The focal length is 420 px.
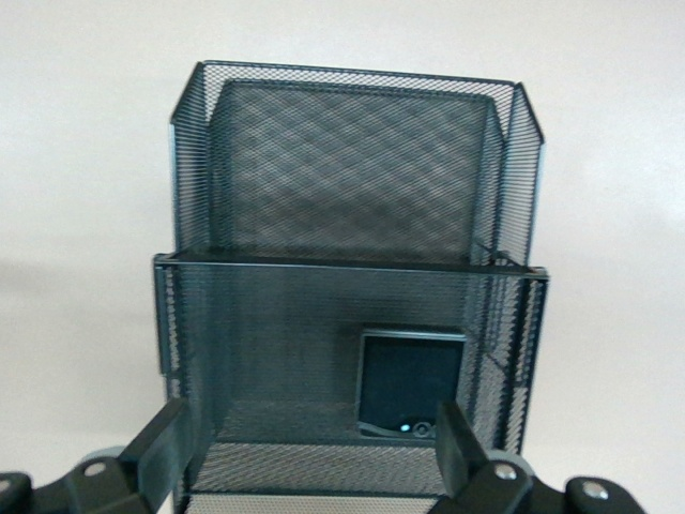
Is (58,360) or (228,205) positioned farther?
(58,360)

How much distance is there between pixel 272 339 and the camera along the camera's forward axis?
1.379 ft

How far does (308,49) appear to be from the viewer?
37.2cm

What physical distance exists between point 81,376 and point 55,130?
0.810 ft

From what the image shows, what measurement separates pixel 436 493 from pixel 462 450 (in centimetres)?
25.8

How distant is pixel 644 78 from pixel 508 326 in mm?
283

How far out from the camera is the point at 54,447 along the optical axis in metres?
0.445

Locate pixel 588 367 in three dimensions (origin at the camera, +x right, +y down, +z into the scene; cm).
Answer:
(26.6, 11.9, 44.9)

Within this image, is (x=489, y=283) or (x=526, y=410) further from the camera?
(x=489, y=283)

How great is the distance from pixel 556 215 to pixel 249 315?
0.322 metres

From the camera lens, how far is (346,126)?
0.383 m

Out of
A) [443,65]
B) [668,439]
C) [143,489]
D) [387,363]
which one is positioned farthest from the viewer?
[668,439]

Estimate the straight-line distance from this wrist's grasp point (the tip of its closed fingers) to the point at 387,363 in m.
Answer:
0.129

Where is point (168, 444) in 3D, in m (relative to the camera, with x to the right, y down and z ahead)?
(-0.055, 0.058, 0.128)

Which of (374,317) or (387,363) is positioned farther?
(374,317)

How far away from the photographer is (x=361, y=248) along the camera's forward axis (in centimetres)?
40.8

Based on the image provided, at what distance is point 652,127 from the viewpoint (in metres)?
0.398

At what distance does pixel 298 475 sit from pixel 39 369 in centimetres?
29.8

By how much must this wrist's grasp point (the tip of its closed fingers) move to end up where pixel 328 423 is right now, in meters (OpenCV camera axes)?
(-0.007, 0.114, 0.272)

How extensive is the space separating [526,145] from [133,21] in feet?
1.141

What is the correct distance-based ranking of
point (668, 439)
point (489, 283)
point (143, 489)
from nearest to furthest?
point (143, 489) → point (489, 283) → point (668, 439)

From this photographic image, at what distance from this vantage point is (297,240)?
405 mm

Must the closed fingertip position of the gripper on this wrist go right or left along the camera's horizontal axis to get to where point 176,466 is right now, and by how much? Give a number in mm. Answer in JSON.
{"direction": "left", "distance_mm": 44}

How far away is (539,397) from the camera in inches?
17.87

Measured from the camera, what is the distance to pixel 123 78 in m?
0.371

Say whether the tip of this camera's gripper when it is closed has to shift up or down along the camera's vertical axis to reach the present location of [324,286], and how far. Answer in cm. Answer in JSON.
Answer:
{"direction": "up", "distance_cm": 3.2}

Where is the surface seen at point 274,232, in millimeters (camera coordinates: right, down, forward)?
(-69, -25, 402)
